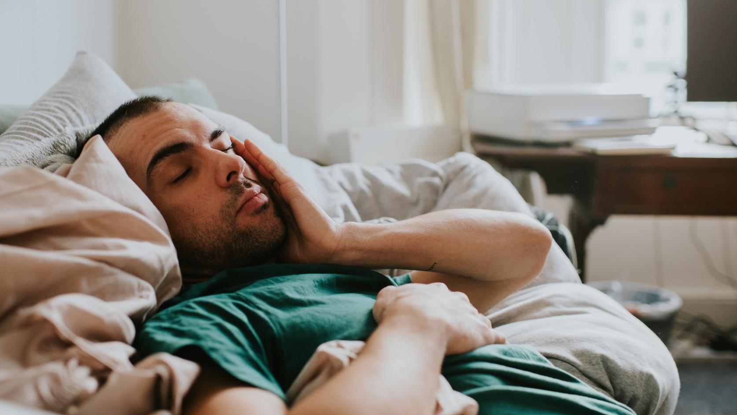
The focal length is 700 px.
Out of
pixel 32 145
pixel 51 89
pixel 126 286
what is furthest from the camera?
pixel 51 89

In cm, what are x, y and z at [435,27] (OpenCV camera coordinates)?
(24, -64, 251)

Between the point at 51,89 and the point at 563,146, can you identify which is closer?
the point at 51,89

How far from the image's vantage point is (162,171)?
1037mm

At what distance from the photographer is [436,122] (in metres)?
2.60

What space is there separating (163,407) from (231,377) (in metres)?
0.08

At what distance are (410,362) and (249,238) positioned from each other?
1.39 ft

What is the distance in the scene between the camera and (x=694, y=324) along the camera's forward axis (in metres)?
2.83

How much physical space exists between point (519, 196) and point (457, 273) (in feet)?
1.52

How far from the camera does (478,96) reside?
2.39 meters

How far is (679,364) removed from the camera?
2557 millimetres

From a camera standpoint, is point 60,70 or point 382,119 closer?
point 60,70

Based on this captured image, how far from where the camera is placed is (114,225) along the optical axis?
30.9 inches

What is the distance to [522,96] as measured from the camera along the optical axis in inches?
83.9

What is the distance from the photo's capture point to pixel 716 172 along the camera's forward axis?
2.01 metres

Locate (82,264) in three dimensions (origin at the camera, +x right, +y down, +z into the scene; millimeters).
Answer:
(-290, 57, 704)

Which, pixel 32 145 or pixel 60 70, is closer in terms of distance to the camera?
pixel 32 145

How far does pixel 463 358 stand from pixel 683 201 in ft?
4.74

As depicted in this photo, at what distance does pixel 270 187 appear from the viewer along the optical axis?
1137 millimetres

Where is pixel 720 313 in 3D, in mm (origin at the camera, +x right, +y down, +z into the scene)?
(1408, 423, 2854)

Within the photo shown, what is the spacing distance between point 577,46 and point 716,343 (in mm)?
1257

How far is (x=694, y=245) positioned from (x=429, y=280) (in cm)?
212

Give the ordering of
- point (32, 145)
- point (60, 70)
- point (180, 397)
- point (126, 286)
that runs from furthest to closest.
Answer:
point (60, 70) → point (32, 145) → point (126, 286) → point (180, 397)
